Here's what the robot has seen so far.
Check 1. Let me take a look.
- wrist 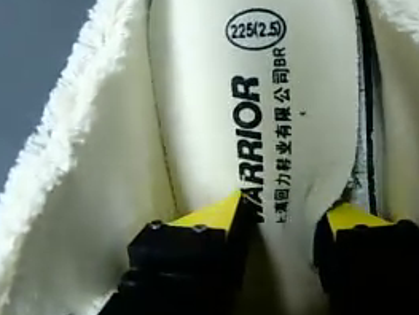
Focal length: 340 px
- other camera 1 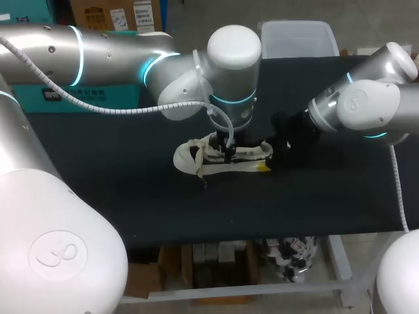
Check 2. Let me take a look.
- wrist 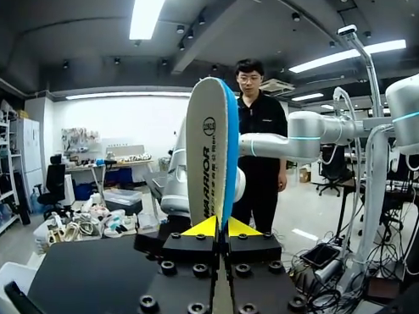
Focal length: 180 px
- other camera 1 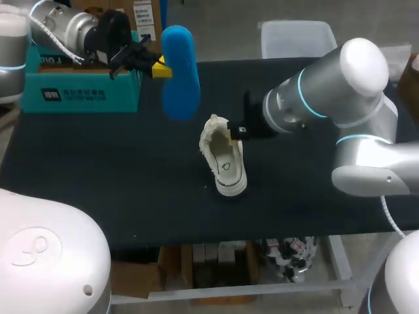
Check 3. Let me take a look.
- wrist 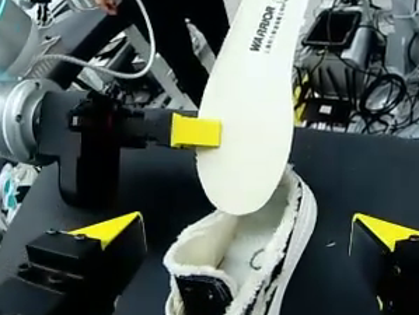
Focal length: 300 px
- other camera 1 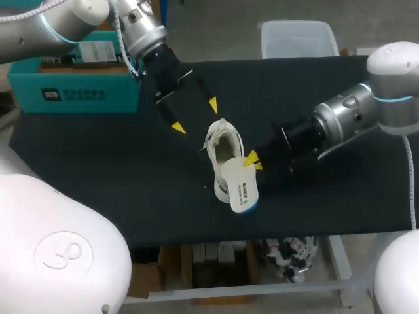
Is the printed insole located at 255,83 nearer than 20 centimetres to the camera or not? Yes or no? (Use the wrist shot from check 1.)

Yes

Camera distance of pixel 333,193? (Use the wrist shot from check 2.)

I'd estimate 293.7 centimetres.

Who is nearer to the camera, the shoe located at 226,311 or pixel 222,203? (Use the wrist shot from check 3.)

The shoe located at 226,311.

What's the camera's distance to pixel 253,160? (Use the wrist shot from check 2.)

Roughly 116.8 centimetres from the viewpoint.

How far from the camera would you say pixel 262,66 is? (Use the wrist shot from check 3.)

It's 23.5 centimetres away.

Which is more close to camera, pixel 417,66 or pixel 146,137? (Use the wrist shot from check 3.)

Pixel 146,137.

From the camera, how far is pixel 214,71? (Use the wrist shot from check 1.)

It's about 9.1 centimetres away.

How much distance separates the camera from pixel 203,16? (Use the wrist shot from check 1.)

It's roughly 8.8 centimetres from the lens.

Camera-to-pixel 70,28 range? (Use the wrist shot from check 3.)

Pixel 70,28 sits about 140.2 centimetres away.

